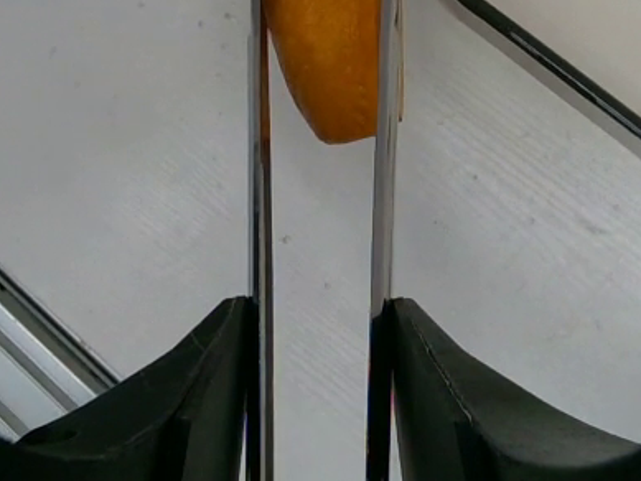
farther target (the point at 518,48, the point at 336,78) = The point at 518,48
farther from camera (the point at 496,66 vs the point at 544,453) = The point at 496,66
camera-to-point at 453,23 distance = 0.321 m
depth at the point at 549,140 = 0.315 m
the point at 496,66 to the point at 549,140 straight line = 0.045 m
